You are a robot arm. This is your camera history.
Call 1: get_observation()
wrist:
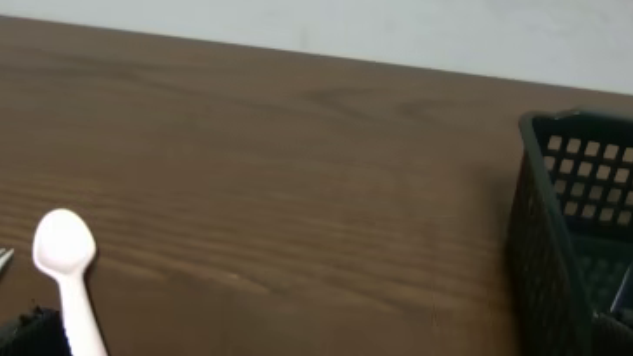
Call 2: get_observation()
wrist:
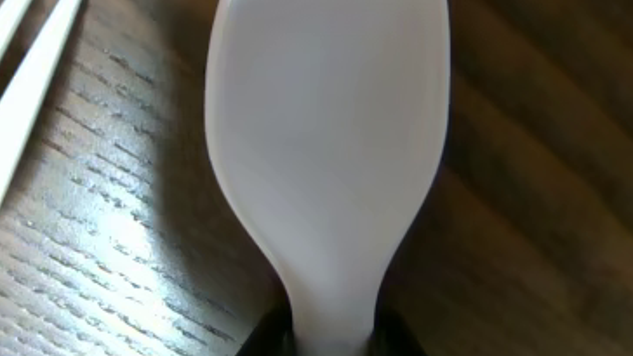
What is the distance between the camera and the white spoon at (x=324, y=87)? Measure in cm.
7.7 centimetres
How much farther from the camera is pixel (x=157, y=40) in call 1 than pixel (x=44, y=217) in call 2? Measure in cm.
50.5 centimetres
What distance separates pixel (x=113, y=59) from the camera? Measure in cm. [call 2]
8.2 centimetres
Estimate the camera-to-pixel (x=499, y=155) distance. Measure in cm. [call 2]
8.8 centimetres
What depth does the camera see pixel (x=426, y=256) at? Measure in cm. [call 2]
9.4 centimetres
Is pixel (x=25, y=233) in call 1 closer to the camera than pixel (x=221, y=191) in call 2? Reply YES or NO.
NO
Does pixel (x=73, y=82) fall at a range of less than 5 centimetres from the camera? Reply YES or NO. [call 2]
NO
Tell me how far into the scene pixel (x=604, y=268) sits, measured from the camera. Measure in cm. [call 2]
9.6 centimetres
